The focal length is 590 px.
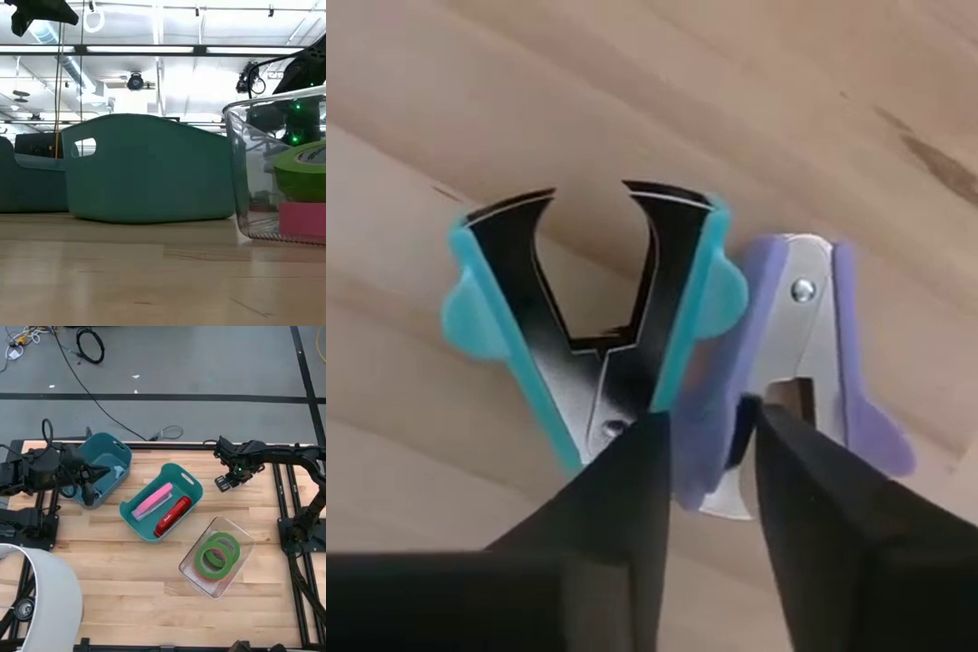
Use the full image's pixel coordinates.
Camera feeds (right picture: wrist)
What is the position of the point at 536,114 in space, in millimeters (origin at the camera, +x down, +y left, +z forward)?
(-39, 21, 109)

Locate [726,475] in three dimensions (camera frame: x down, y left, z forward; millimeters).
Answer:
(28, -14, 110)

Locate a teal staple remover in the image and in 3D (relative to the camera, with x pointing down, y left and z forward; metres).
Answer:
[562,377], at (0.009, 0.016, 0.104)

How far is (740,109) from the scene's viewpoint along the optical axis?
0.371 feet

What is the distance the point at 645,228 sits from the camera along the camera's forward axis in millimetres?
116

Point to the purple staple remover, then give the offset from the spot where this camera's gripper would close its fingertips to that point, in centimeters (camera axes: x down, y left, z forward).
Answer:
(801, 370), offset (-1.1, -1.7, 0.5)

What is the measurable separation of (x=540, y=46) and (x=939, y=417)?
0.382 feet

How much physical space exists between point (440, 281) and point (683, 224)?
0.05m

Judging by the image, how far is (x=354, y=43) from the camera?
102 mm

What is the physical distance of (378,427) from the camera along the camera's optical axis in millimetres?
118

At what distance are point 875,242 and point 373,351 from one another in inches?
4.11

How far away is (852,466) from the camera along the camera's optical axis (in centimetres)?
7.8

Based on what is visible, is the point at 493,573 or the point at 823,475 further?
the point at 823,475

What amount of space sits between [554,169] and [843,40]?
0.200 feet

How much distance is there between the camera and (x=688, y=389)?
0.385 ft

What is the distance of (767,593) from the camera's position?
0.460 ft

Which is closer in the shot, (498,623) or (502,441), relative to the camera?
(498,623)

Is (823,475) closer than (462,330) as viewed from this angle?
Yes

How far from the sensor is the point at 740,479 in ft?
0.36
